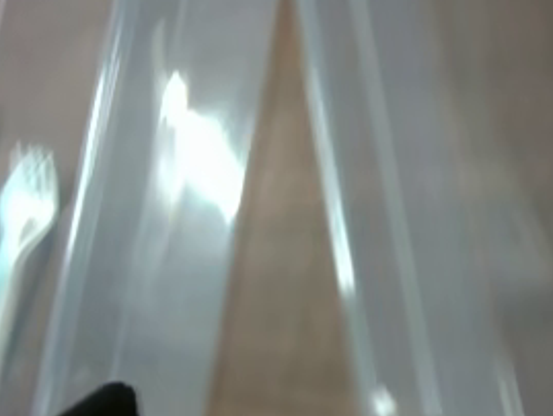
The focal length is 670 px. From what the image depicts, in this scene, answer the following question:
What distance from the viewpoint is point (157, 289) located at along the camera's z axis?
353mm

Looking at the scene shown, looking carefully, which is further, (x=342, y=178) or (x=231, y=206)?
(x=231, y=206)

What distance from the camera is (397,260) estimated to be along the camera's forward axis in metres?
0.278

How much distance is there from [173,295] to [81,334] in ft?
0.224

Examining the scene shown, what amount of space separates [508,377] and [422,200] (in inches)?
3.05

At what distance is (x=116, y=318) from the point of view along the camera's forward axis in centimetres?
36.6

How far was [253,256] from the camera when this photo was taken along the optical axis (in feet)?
1.050

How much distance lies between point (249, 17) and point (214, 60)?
1.14 inches

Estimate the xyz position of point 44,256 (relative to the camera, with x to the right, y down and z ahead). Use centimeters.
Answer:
(-13.2, 2.7, 40.5)

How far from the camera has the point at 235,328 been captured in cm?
32.1

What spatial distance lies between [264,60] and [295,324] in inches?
5.06

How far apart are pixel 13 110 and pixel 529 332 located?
0.345 meters

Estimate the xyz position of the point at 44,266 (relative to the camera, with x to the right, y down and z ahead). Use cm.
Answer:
(-13.1, 3.3, 40.4)

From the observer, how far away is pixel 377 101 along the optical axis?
29.2 cm

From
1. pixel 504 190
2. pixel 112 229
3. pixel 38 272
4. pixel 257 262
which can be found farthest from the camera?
pixel 38 272

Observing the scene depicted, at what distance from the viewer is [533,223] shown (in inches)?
9.72

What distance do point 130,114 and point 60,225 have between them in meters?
0.077

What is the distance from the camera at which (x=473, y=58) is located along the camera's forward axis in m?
0.268

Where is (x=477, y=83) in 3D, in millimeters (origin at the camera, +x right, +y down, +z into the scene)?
(83, -51, 266)

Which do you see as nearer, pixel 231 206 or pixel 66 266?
pixel 231 206

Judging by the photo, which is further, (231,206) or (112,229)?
(112,229)

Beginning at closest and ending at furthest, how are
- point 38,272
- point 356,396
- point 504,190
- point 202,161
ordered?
point 504,190
point 356,396
point 202,161
point 38,272

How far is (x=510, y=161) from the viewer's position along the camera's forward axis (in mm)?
254
